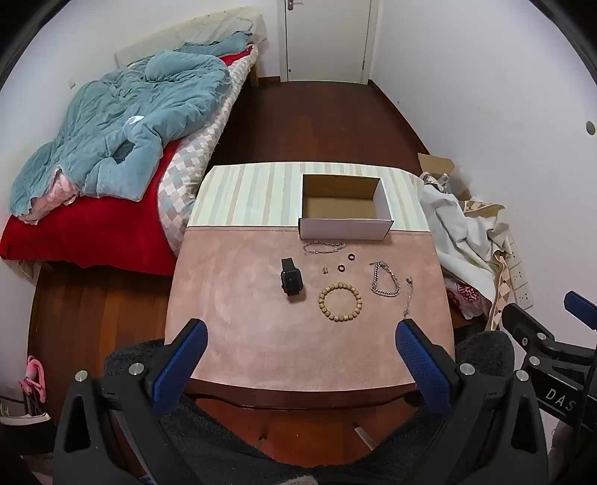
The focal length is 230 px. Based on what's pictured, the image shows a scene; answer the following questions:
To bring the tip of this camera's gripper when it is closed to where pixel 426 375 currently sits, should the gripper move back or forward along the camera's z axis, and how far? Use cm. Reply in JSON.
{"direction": "back", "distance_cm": 5.6}

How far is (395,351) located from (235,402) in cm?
29.7

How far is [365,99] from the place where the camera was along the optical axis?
1.74 meters

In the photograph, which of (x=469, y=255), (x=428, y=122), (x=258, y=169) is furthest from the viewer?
(x=428, y=122)

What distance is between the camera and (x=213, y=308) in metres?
0.40

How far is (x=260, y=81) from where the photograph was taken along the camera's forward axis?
1902 millimetres

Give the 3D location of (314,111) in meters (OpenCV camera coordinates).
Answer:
(0.110, -1.112, 1.557)

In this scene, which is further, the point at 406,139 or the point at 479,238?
the point at 406,139

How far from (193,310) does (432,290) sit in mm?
481

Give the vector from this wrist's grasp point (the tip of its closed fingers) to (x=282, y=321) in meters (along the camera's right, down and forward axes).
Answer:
(-0.031, 0.086, 0.262)

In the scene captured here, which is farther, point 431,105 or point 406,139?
point 406,139

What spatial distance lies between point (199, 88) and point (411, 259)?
0.98 m

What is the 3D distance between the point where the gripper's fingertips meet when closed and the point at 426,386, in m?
0.08

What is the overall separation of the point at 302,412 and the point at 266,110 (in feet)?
6.39

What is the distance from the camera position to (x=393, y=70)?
137.9cm

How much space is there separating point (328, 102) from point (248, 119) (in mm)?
723

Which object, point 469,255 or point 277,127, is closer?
point 469,255

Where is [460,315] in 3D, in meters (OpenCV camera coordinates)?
(0.703, 0.276, 0.796)

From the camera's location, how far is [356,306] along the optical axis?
0.41 metres

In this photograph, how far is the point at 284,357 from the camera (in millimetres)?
361

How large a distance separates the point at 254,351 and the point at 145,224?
0.45 meters

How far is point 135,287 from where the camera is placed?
867 mm

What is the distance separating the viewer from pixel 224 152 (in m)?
1.29

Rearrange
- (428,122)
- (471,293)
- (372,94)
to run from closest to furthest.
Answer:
(471,293) → (428,122) → (372,94)

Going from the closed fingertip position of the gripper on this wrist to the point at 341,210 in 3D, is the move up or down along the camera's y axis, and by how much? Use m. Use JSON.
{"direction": "up", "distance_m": 0.131}

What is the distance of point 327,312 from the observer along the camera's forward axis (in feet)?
1.30

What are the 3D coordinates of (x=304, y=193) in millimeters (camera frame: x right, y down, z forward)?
(9, -137, 518)
